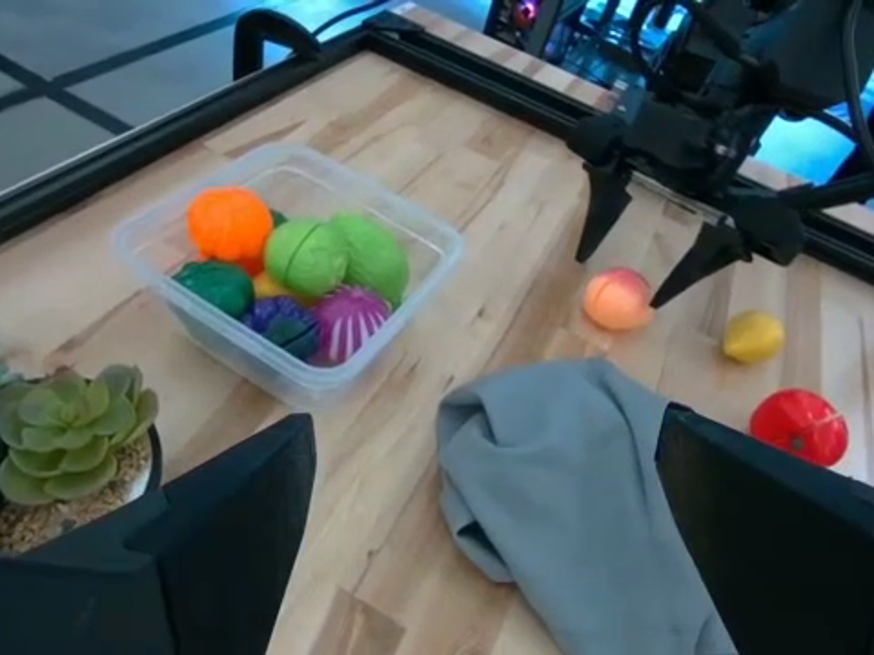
1. What width must the gripper clear to close on the ribbed orange toy fruit @ <230, 217>?
About 5.1 centimeters across.
2. Which is farther away in this picture, the ribbed orange toy fruit @ <230, 217> or the peach-pink fruit @ <618, 297>?
The peach-pink fruit lies farther out.
3. Is it the yellow lemon @ <752, 342> or the grey cloth that's farther from the camera?
It's the yellow lemon.
